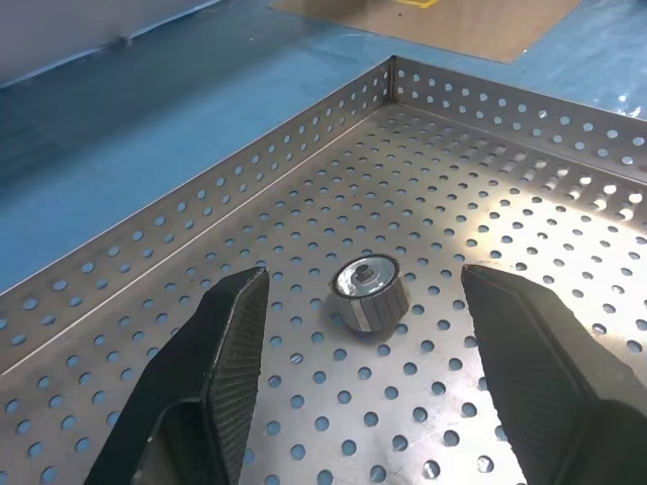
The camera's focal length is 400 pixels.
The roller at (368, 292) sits 183 mm from the camera.
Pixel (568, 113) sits 275 mm from the camera.
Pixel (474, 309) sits 99 mm from the camera.
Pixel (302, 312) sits 208 mm from the camera.
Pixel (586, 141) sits 273 mm from the camera.
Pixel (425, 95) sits 341 mm from the camera.
